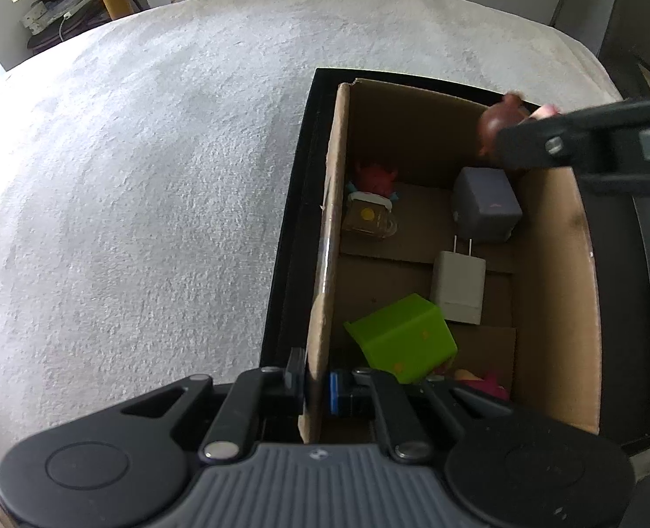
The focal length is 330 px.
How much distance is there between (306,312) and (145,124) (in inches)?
10.94

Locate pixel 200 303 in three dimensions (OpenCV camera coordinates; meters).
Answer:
(-0.090, 0.028, 0.222)

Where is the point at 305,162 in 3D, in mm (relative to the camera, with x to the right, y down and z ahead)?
(-14, -77, 239)

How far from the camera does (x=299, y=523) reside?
0.039m

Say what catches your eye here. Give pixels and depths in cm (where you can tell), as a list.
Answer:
- pink toy (484, 381)
- red-haired toy (372, 202): 20.3 cm
- grey cube (486, 204): 18.8 cm
- white charger (457, 287): 19.5 cm
- doll (499, 118)
- green block (403, 337): 15.3 cm

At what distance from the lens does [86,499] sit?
0.110ft

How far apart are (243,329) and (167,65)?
0.383 meters

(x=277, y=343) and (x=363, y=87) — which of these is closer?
(x=363, y=87)

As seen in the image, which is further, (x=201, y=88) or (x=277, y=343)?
(x=201, y=88)

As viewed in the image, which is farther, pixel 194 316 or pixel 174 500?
pixel 194 316

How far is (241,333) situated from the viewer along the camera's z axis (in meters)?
0.214

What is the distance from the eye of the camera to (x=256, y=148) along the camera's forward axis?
26.9 centimetres

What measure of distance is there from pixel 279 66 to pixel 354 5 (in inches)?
9.01

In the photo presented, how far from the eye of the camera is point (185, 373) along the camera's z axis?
0.674 feet

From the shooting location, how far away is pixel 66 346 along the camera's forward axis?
0.211 m

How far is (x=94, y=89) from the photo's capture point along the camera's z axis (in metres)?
0.351

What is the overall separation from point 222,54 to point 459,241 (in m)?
0.369

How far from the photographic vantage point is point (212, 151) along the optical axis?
27.1 centimetres
